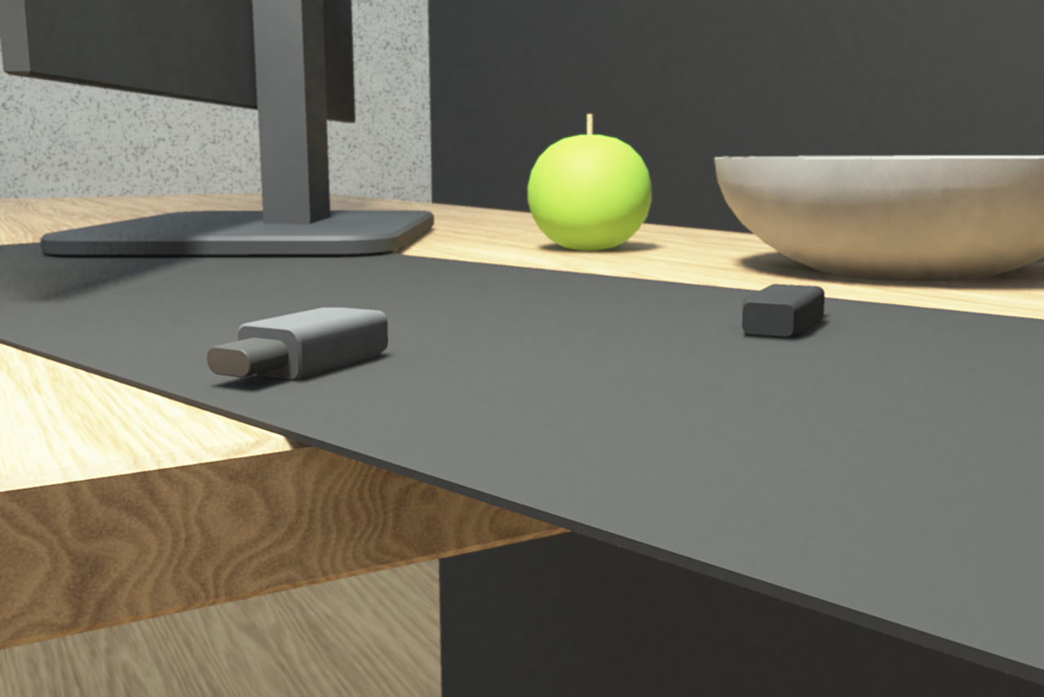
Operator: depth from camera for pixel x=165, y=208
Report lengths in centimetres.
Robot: 94.7 centimetres.
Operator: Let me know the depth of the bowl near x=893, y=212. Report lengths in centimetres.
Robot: 36.5 centimetres.
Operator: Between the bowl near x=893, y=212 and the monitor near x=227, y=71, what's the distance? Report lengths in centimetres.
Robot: 31.4 centimetres.
